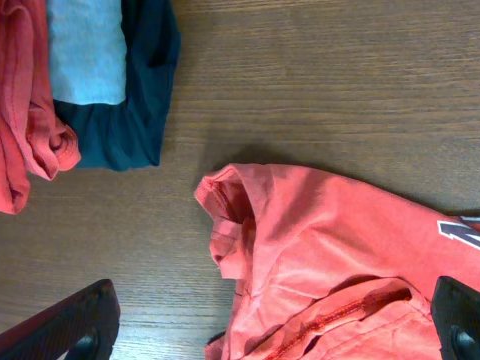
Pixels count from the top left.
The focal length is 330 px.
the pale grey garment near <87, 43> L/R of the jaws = left
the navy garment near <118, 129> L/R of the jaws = left
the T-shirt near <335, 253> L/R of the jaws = right
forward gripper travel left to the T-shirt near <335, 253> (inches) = 5.0
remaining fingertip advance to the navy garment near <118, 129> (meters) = 0.167
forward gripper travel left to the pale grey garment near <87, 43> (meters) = 0.149
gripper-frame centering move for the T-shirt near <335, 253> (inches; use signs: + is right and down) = [1.8, 3.4]
